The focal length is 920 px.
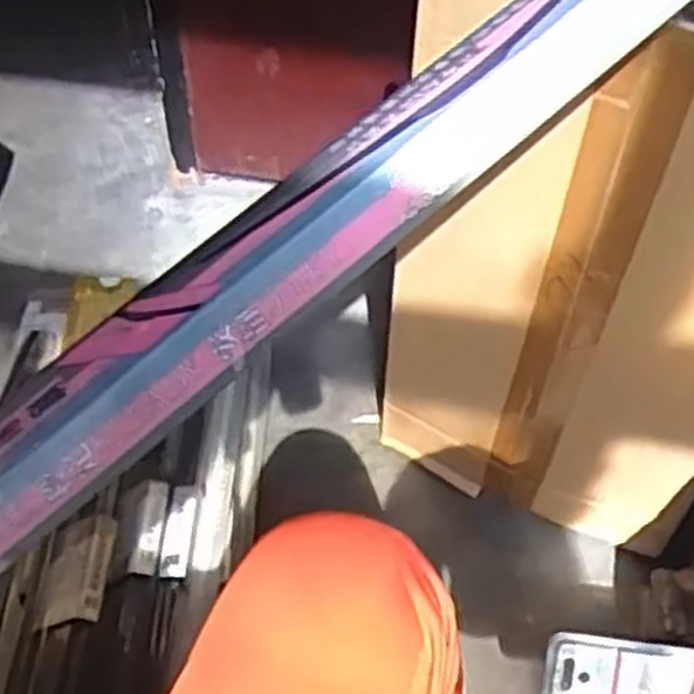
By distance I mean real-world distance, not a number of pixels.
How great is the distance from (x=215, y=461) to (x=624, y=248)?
460 millimetres

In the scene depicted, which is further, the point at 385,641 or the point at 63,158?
the point at 63,158

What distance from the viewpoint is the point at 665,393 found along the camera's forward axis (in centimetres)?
79.2

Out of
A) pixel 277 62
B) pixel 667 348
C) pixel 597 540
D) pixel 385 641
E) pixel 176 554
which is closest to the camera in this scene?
pixel 385 641

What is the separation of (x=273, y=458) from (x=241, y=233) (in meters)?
0.748

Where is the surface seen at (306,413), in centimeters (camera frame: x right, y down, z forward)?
(-4.9, 8.2, 109.0)

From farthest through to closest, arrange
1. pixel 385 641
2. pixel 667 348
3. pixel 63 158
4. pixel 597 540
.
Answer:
pixel 63 158 > pixel 597 540 > pixel 667 348 > pixel 385 641

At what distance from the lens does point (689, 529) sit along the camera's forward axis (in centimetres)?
90.0

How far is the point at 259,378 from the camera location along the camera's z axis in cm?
107.6

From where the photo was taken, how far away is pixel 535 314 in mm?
787

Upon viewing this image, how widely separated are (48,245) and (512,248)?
2.558 feet

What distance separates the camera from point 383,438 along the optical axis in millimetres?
1048

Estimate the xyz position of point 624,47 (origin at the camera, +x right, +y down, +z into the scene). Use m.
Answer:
(0.102, -0.107, 0.358)

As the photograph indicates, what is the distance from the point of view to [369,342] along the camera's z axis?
1144 millimetres

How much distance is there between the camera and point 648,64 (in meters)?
0.601

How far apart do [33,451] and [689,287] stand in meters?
0.549

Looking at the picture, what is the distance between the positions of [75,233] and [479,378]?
69.9 cm

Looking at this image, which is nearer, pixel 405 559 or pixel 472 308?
pixel 405 559

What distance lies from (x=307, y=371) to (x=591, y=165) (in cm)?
54.3

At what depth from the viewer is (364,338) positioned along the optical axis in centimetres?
115.6

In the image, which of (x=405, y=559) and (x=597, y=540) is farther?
(x=597, y=540)

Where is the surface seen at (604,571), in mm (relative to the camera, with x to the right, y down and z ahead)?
(271, 238, 947)

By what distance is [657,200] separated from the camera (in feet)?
2.172
